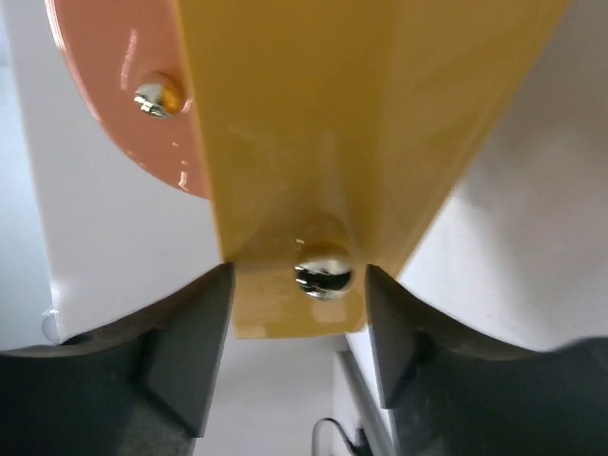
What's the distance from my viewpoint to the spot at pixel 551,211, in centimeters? 20 cm
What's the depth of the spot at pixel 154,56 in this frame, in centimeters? 19 cm
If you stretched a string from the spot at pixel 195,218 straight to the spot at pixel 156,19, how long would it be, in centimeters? 54 cm
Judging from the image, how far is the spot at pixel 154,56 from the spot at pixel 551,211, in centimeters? 23 cm
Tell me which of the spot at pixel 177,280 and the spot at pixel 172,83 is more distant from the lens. the spot at pixel 177,280
